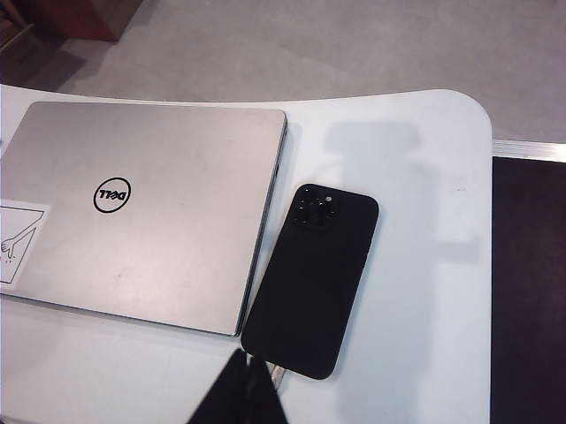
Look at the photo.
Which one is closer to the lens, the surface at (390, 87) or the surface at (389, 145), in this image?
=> The surface at (389, 145).
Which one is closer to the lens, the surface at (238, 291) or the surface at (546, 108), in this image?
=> The surface at (238, 291).
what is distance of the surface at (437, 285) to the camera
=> 33.2 centimetres.
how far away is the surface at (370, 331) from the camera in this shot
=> 32.7 centimetres.
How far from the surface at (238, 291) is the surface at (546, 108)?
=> 116.0 centimetres.
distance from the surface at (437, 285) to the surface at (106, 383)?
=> 29.4 centimetres.
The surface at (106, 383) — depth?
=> 35.0 centimetres.
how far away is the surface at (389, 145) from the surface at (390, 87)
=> 95.8 centimetres.
